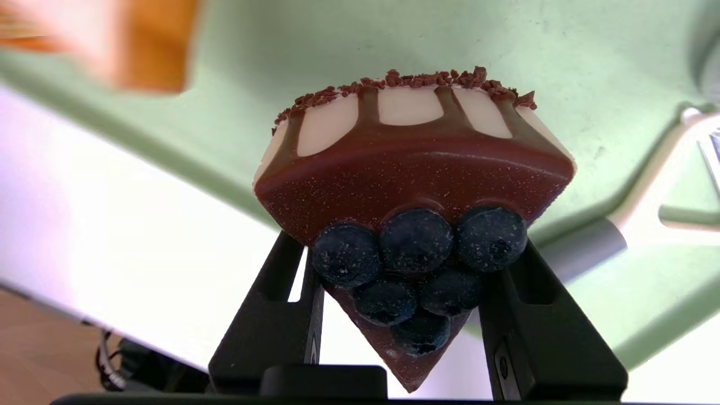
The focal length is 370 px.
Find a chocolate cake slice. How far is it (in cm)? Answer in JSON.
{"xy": [416, 165], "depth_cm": 7.9}
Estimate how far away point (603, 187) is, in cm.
17.6
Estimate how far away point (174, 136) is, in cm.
17.8
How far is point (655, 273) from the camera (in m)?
0.196
